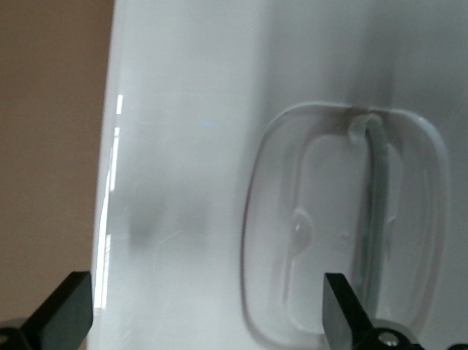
> If you packed items into a bag while scanning the picture left to right, would the handle go in after the lid?
Yes
> For someone behind the camera facing the same way, is the handle on their left-hand side?
No
> If the photo is revealed on screen with an upward wipe, which of the handle or the lid shows up first?
The handle
